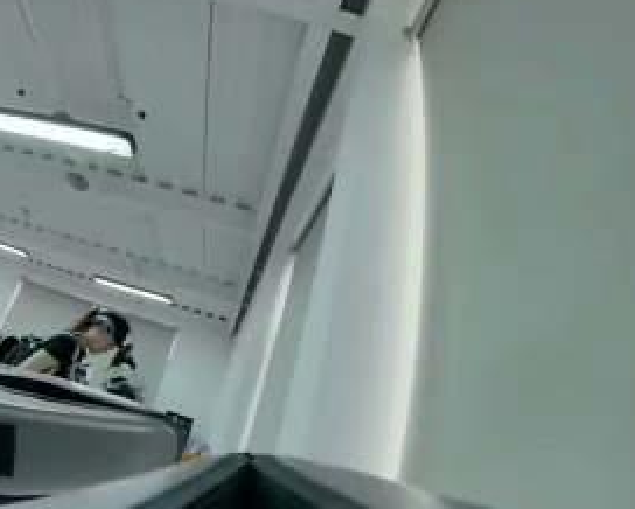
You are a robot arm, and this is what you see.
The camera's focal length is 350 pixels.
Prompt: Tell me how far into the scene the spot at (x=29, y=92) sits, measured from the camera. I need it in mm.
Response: 1943 mm or so.

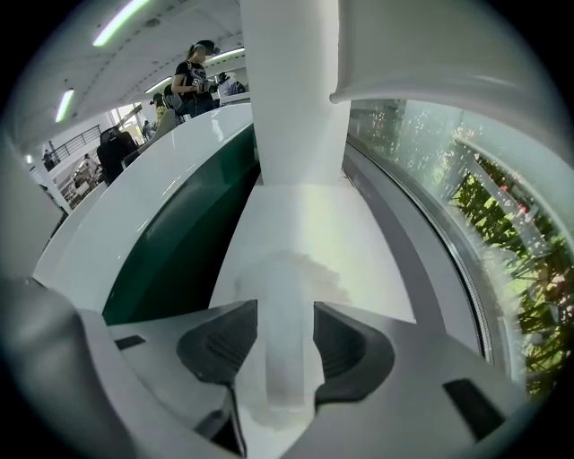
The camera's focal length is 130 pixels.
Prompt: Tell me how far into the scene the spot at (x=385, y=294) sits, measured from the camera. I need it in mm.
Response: 156 mm or so.

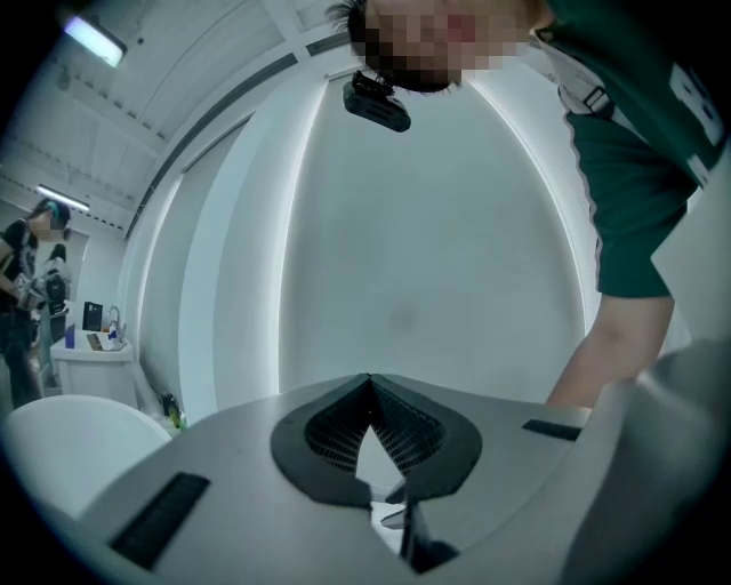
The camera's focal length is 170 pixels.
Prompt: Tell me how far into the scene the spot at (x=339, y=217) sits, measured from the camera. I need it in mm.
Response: 439 mm or so.

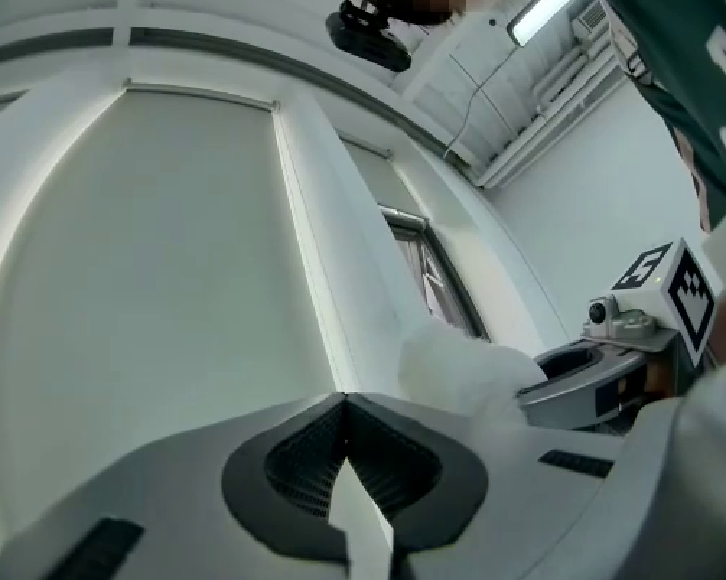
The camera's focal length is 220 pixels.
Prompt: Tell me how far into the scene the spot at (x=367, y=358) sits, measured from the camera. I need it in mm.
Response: 386 mm or so.

